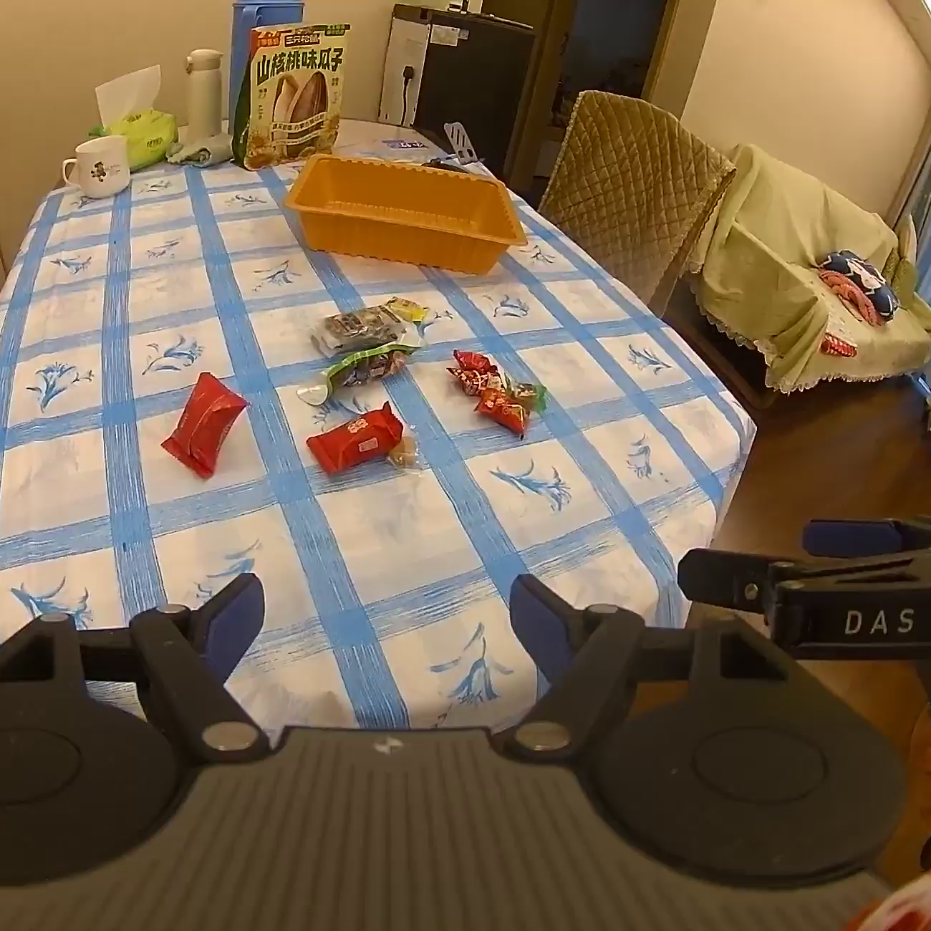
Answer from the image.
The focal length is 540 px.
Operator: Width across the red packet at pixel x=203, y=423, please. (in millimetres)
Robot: The real-world width of the red packet at pixel x=203, y=423 is close to 36 millimetres.
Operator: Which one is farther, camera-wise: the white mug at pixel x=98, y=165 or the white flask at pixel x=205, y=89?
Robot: When the white mug at pixel x=98, y=165 and the white flask at pixel x=205, y=89 are compared by camera distance, the farther is the white flask.
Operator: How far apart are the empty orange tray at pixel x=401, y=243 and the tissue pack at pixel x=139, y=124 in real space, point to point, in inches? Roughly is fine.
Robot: Straight-line distance, the empty orange tray at pixel x=401, y=243 to the tissue pack at pixel x=139, y=124: 22 inches.
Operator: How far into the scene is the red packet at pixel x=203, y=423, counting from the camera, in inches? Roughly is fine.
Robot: The depth of the red packet at pixel x=203, y=423 is 14 inches.
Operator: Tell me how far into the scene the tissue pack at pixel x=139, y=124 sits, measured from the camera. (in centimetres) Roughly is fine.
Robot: From the viewpoint of this photo, the tissue pack at pixel x=139, y=124 is 71 centimetres away.
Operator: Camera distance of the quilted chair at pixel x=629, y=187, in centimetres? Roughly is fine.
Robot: The quilted chair at pixel x=629, y=187 sits 98 centimetres from the camera.
